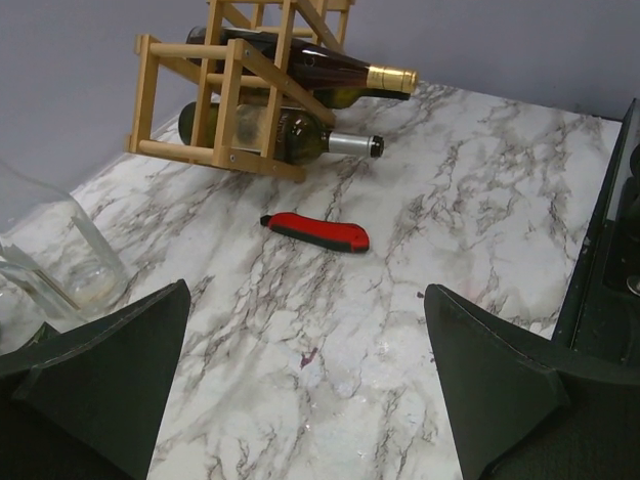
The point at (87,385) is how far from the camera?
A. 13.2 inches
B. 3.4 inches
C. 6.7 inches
B
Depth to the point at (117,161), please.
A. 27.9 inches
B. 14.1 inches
A
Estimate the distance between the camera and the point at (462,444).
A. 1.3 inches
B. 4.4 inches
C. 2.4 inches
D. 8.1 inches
B
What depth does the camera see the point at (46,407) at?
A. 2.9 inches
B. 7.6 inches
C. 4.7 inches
A
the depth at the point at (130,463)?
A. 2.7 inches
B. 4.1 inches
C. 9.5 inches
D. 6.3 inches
B
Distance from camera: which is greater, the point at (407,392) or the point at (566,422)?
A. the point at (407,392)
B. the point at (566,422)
A
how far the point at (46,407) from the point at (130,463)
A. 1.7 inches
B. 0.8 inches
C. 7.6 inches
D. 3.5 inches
A
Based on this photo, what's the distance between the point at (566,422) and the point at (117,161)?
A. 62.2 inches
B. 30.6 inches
B
